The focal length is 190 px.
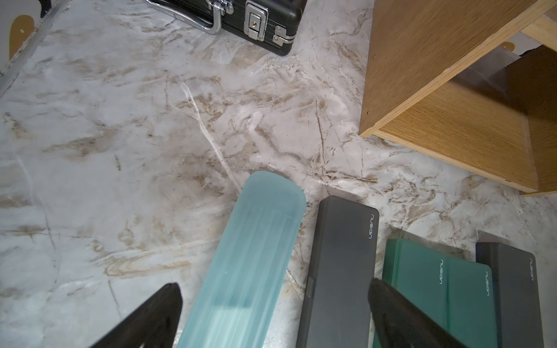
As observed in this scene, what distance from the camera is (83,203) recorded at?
194 mm

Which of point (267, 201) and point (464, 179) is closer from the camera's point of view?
point (267, 201)

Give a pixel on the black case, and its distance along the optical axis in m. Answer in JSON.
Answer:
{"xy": [336, 270], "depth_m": 0.212}

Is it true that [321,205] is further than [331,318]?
Yes

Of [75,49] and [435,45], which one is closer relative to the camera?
[435,45]

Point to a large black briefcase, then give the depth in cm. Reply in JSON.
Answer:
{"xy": [256, 18], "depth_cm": 23.3}

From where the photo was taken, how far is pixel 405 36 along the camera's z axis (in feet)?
0.78

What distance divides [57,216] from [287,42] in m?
0.31

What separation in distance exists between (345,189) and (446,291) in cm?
15.8

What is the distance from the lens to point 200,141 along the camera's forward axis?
0.763ft

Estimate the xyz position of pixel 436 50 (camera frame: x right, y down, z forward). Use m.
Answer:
(0.153, -0.116, 0.186)

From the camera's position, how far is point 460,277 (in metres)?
0.24

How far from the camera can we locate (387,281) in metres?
0.23

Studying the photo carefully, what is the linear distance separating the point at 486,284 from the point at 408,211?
0.379 feet

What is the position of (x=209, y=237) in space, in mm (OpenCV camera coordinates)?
(-73, 59, 214)

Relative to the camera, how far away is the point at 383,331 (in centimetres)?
8.4

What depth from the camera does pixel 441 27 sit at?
0.608 feet

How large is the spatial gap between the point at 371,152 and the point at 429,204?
111mm

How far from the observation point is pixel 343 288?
0.683 feet
